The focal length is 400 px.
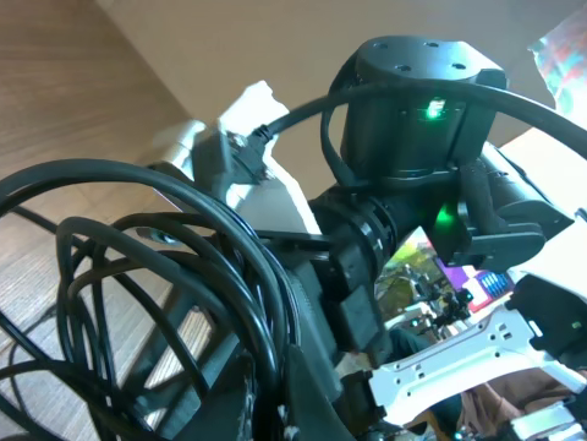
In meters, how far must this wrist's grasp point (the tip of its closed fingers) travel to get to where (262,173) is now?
0.089

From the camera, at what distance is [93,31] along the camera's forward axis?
0.726 m

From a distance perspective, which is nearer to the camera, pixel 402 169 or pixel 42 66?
pixel 402 169

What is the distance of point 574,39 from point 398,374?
2.283 meters

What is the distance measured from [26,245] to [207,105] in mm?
587

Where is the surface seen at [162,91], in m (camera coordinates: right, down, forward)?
(-0.284, -0.279, 0.841)

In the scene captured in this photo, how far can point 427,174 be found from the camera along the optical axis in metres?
0.218

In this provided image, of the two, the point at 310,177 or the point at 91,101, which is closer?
the point at 91,101

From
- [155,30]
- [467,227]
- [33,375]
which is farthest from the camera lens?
[155,30]

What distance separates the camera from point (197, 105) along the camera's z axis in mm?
887

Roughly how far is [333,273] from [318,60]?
758mm

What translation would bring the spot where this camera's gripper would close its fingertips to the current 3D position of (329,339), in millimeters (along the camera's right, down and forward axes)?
(22, 17, 76)

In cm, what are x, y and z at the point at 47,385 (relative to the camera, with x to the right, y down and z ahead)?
(-21.1, 14.1, 32.5)

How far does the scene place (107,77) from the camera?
0.676 m

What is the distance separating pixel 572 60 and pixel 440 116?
2.431 meters

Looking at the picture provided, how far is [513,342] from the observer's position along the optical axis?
419 mm

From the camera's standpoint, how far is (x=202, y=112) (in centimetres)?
89.2

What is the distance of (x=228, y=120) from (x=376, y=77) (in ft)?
0.229

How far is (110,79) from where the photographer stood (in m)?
0.689

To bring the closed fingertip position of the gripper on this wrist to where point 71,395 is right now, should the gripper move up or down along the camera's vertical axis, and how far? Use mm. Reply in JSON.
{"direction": "down", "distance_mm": 121}

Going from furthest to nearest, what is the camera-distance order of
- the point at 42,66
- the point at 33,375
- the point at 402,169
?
the point at 42,66 → the point at 33,375 → the point at 402,169

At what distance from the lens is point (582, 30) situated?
2.022 meters

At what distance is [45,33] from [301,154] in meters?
0.534

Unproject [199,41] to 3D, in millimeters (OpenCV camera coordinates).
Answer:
(-200, -381, 832)

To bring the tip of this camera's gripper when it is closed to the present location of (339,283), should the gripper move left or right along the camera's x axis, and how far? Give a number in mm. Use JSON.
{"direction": "right", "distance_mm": 25}

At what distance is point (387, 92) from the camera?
6.90 inches

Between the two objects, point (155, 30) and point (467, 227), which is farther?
point (155, 30)
